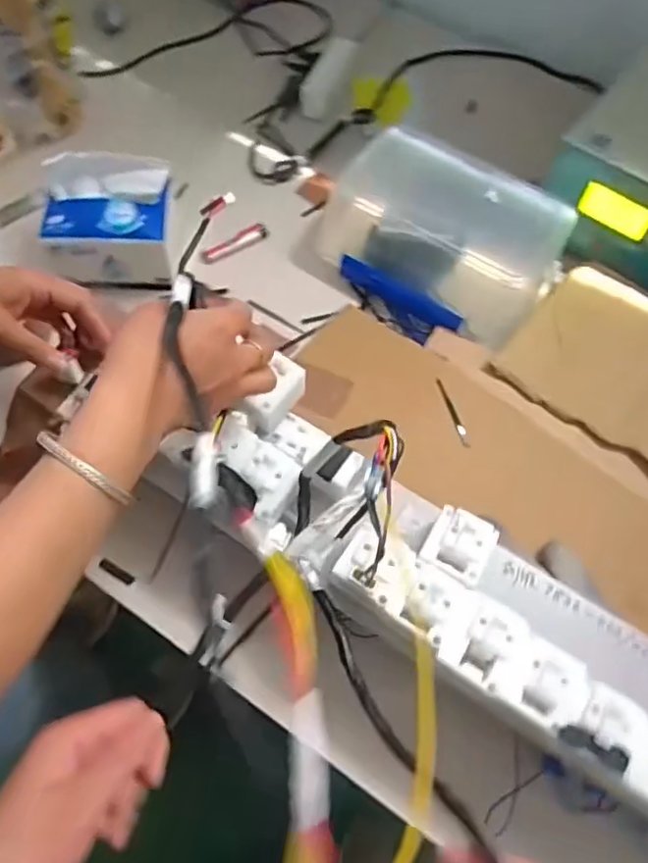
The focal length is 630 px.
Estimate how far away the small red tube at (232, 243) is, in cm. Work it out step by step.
Edge pixels: (201, 259), (267, 228)
Physical span ~ 8.2 cm
Span in the image = sqrt((267 - 201)**2 + (259 - 228)**2) = 73 px
Depth = focal length * physical span / span in the image = 630 * 8.2 / 73 = 70.8 cm
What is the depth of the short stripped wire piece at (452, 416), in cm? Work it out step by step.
Edge pixels: (439, 378), (467, 447)
Physical span ~ 7.3 cm
Span in the image = sqrt((467 - 439)**2 + (447 - 378)**2) = 74 px
Depth = focal length * physical span / span in the image = 630 * 7.3 / 74 = 62.1 cm
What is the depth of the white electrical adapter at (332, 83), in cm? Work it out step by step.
Edge pixels: (352, 39), (303, 116)
Physical span ~ 11.8 cm
Span in the image = sqrt((352 - 303)**2 + (116 - 39)**2) = 91 px
Depth = focal length * physical span / span in the image = 630 * 11.8 / 91 = 81.7 cm
